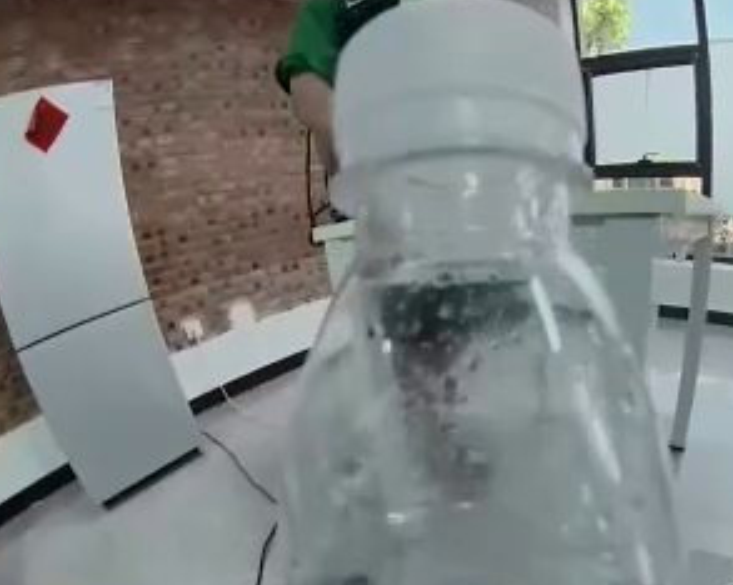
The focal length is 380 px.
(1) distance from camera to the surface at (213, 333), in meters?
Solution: approx. 2.182 meters
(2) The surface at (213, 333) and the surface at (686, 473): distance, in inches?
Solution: approx. 90.1 inches
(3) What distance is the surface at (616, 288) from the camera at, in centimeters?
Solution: approx. 32.4 centimeters
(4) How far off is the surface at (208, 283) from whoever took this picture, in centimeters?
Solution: approx. 216.9 centimeters
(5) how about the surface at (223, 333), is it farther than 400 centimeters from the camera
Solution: no
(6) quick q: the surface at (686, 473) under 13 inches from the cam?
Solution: no
